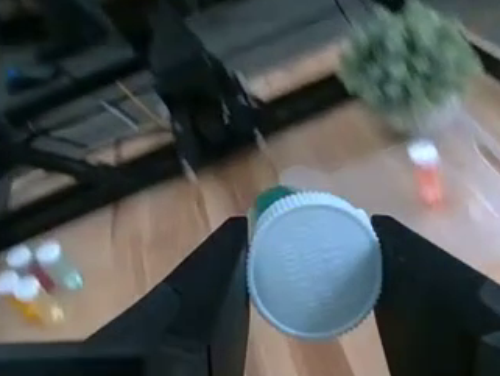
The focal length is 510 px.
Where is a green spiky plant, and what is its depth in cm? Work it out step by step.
Position in the image: (410, 64)
Opposite edges: (363, 25), (455, 97)
Span in pixels = sqrt((455 - 363)^2 + (97 - 25)^2) = 117 px
Real span ≈ 13.1 cm
Distance = focal length * real span / span in pixels = 510 * 13.1 / 117 = 57.1 cm
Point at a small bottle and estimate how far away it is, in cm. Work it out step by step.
Position in the image: (50, 261)
Opposite edges: (42, 245), (72, 289)
Span in pixels = sqrt((72 - 42)^2 + (289 - 245)^2) = 53 px
Real span ≈ 6.4 cm
Distance = focal length * real span / span in pixels = 510 * 6.4 / 53 = 61.6 cm
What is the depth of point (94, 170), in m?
0.68
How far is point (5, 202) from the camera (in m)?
0.76
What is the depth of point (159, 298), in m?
0.07
